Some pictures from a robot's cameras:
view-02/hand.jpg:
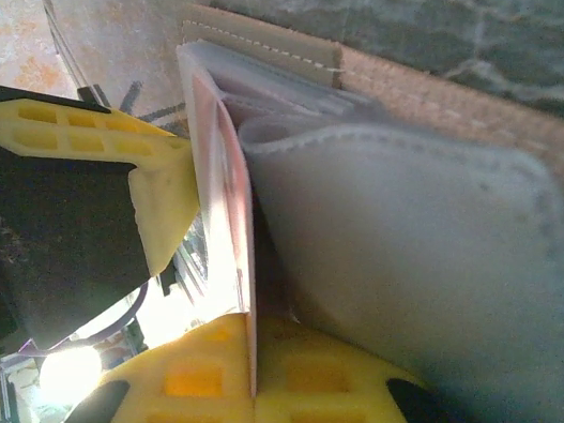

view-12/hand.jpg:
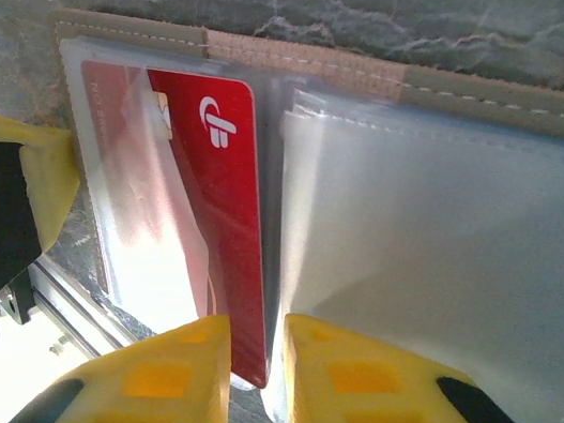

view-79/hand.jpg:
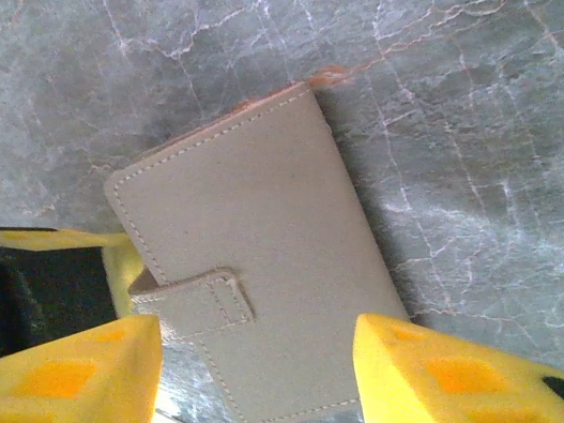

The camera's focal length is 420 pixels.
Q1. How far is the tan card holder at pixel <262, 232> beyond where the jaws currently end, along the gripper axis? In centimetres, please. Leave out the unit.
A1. 4.2

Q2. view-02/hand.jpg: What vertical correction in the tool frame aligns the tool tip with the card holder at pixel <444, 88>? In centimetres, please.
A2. up by 6.0

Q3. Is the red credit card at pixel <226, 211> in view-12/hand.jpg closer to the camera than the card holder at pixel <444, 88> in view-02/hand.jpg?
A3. No.

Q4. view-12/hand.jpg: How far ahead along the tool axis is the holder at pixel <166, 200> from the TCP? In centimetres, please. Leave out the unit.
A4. 3.3

